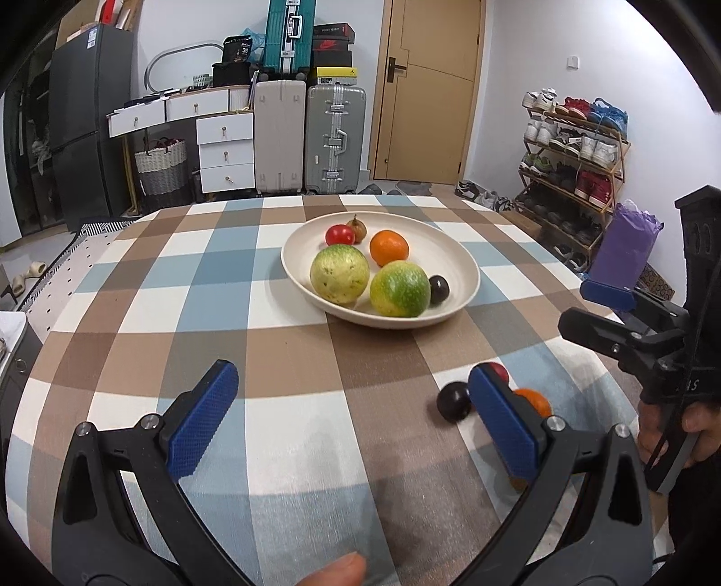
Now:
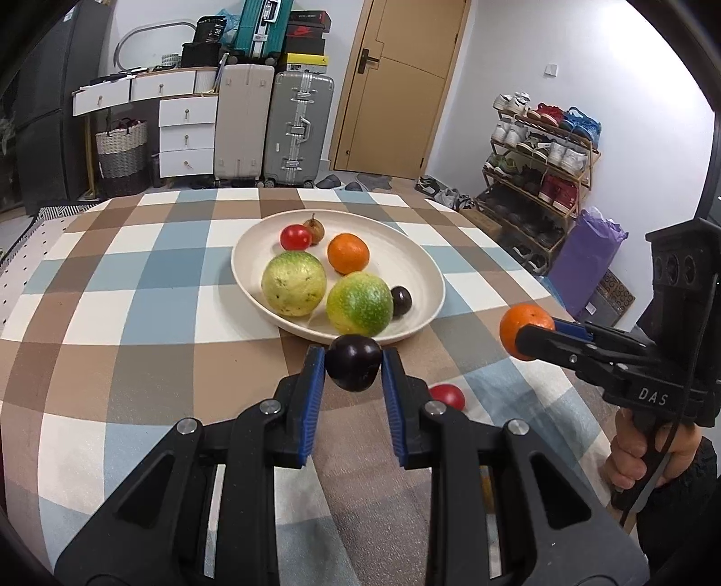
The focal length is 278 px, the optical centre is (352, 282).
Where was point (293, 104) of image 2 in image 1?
[328, 117]
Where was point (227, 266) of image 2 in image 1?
[278, 263]
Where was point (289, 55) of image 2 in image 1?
[319, 69]
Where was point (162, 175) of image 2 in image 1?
[205, 190]
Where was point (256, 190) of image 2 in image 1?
[300, 198]
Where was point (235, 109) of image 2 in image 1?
[272, 125]
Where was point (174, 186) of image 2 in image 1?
[217, 200]
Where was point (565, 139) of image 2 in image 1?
[595, 132]
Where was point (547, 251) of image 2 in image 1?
[587, 248]
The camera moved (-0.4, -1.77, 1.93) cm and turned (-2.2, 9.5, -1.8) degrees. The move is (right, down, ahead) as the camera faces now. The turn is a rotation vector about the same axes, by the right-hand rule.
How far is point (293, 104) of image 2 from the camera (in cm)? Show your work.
Match in image 1: (328, 117)
Lens distortion: too large to triangulate
Depth ~ 128.9 cm
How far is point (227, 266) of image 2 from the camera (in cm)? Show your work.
Match in image 1: (278, 263)
Lens distortion: too large to triangulate
Depth ~ 25.0 cm
